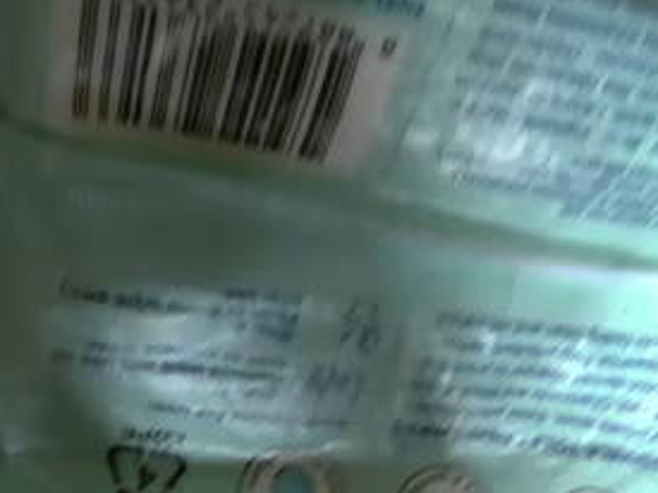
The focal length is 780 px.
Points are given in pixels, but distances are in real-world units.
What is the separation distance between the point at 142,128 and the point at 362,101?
1.9cm

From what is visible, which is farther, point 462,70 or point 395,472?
point 395,472

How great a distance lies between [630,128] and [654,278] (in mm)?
19

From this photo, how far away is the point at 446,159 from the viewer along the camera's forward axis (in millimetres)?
73

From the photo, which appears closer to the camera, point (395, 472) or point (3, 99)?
point (3, 99)

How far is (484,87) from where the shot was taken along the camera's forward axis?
0.070 metres

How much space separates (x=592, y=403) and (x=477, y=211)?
30 millimetres

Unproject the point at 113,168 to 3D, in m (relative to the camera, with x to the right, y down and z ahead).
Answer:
(-0.019, -0.007, 0.068)

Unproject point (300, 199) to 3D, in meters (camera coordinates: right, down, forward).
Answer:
(-0.003, -0.004, 0.072)

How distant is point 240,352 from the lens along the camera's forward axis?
7.8 centimetres

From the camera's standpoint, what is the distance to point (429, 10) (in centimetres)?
6.6

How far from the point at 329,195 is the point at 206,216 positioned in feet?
0.037

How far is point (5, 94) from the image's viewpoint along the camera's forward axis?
6.6 centimetres

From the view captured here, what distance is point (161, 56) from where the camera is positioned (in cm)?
6.5

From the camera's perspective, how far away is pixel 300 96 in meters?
0.068

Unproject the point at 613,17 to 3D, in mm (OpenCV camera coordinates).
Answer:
(25, -20, 70)

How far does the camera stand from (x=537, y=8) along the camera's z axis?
0.068 meters

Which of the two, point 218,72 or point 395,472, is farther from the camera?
point 395,472

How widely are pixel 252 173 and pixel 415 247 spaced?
1.8 centimetres

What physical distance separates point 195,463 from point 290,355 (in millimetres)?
17

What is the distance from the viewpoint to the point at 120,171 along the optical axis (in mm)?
68
